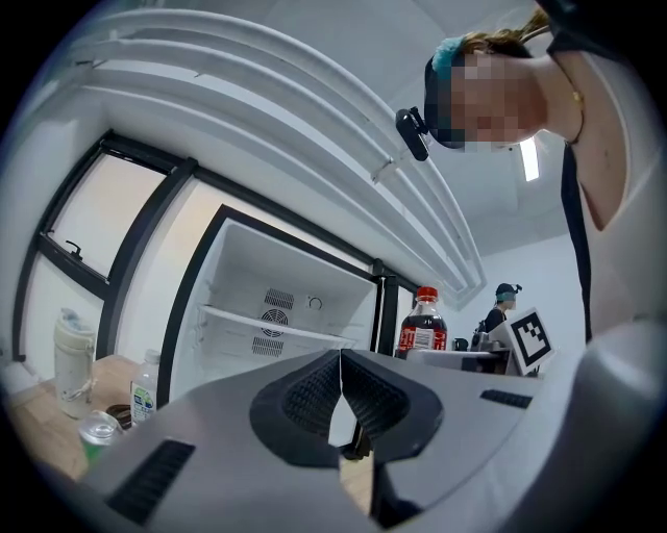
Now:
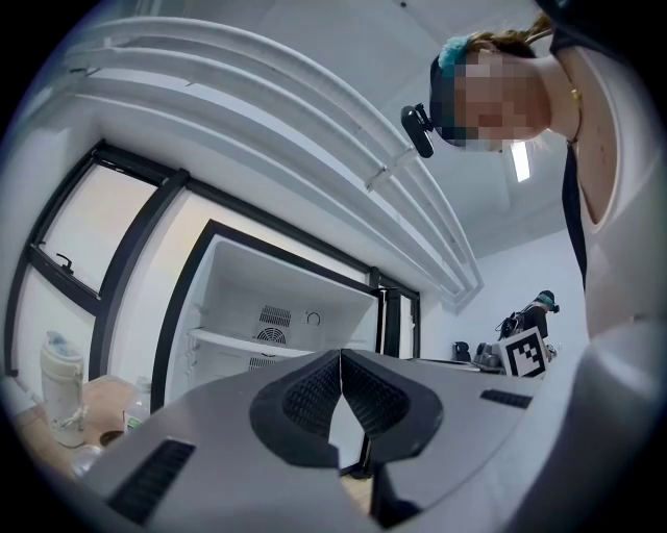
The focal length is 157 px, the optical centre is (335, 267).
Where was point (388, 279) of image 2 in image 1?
[391, 271]
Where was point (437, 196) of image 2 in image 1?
[443, 190]
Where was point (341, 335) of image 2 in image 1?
[340, 319]
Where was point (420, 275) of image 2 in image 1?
[423, 269]
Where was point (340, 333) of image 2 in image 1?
[339, 317]
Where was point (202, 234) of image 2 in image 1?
[214, 218]
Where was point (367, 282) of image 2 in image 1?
[369, 271]
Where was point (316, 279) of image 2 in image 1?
[318, 263]
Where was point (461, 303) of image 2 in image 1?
[463, 300]
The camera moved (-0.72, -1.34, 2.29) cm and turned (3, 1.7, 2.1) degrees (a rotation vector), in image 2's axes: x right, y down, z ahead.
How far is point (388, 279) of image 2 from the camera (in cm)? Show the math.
Same point in image 1: (391, 271)
Lens distortion: small
Without the rotation = (391, 271) rotated by (-3, -1.7, -2.1) degrees = (386, 277)
Shift in x = 386 - 388 = -2 px, too small to triangulate
Estimated depth ≈ 157.8 cm
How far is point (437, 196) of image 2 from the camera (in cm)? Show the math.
Same point in image 1: (443, 190)
Lens distortion: too large to triangulate
Estimated depth ≈ 88.4 cm
